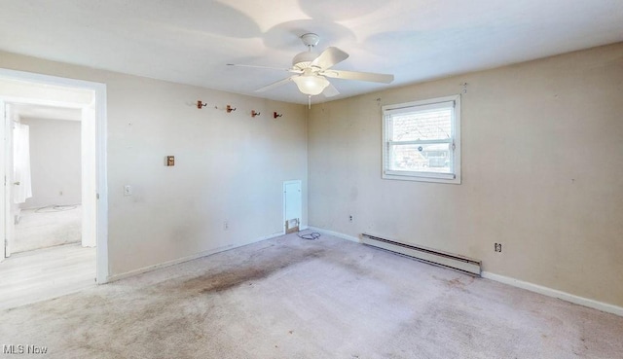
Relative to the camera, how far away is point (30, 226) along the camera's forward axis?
5.52m

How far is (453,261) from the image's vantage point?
3469mm

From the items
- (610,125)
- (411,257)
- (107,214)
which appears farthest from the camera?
(411,257)

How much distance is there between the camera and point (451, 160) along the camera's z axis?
353cm

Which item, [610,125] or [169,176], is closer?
[610,125]

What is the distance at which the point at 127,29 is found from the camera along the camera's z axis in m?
2.17

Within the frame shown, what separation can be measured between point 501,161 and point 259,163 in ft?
10.9

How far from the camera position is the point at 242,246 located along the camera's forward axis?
4.43 metres

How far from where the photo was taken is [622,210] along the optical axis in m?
2.49

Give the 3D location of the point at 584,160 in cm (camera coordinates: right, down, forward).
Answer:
(255, -18, 265)

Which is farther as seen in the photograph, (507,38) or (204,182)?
(204,182)

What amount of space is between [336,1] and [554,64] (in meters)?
2.42

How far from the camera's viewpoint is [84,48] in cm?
253

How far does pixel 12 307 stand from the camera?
2.58 m

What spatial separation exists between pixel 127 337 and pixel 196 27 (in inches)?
95.1

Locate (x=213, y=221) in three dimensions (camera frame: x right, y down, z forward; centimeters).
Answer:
(-143, 61, 414)

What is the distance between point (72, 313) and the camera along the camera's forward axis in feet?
8.24

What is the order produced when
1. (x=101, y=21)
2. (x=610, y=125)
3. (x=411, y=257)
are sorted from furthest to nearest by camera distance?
(x=411, y=257)
(x=610, y=125)
(x=101, y=21)

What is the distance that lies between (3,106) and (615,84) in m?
6.71

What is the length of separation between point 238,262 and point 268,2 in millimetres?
3056

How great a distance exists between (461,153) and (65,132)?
31.6 feet

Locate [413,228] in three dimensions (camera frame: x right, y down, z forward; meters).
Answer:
(1.41, 0.68, 3.94)

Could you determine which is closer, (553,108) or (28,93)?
(553,108)
